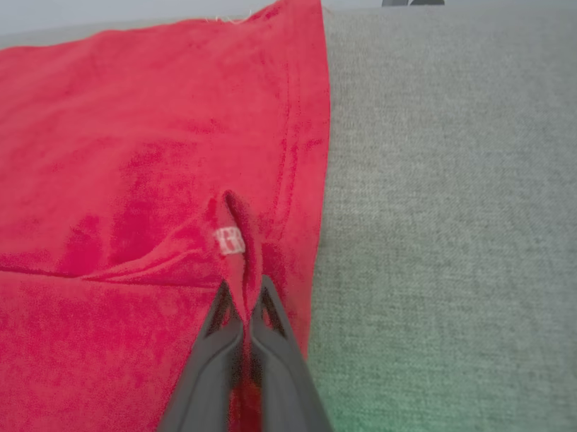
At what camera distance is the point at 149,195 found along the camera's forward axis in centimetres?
12.9

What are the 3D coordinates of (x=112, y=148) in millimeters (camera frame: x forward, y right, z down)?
(140, -74, -29)

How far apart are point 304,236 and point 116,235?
68 mm

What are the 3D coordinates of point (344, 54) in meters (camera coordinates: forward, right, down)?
(0.208, 0.031, -0.093)

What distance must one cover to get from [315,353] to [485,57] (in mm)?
191

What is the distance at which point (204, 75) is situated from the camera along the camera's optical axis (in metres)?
0.170

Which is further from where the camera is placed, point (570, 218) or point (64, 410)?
point (570, 218)

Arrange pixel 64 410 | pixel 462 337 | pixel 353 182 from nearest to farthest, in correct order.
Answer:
pixel 64 410
pixel 462 337
pixel 353 182

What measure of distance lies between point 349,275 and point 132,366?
0.076 metres

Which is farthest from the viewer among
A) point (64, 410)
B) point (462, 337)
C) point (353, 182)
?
point (353, 182)

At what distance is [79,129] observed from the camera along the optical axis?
0.150m

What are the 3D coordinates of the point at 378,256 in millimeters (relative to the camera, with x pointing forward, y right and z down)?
(130, 32, 15)

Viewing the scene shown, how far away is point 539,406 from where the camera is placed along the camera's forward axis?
4.20 inches

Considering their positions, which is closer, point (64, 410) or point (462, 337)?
point (64, 410)

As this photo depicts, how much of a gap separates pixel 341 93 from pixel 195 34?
0.086 metres

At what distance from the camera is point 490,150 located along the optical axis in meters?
0.163

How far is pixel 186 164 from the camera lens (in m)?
0.138

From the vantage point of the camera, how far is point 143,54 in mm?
185

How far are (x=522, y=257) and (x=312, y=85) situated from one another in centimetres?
10.6

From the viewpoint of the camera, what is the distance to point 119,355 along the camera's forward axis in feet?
0.320

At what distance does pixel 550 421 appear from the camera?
105 mm
